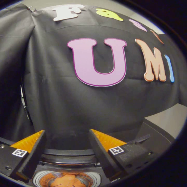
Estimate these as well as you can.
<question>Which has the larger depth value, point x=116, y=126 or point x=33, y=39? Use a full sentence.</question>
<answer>Between point x=116, y=126 and point x=33, y=39, the one lying at greater depth is point x=116, y=126.</answer>
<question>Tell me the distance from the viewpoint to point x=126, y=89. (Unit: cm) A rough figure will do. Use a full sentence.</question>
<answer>The camera sees point x=126, y=89 at a depth of 42 cm.</answer>
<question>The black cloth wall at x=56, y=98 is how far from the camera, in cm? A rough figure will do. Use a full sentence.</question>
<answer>In camera coordinates, the black cloth wall at x=56, y=98 has a depth of 37 cm.</answer>
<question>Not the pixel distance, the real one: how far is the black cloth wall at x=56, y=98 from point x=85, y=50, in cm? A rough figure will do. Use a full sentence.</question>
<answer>The Euclidean distance from the black cloth wall at x=56, y=98 to point x=85, y=50 measures 30 cm.</answer>
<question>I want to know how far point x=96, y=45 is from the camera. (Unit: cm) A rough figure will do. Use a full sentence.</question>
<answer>The distance between the lens and point x=96, y=45 is 35 cm.</answer>
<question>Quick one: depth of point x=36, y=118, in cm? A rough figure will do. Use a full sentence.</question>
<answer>In camera coordinates, point x=36, y=118 has a depth of 33 cm.</answer>
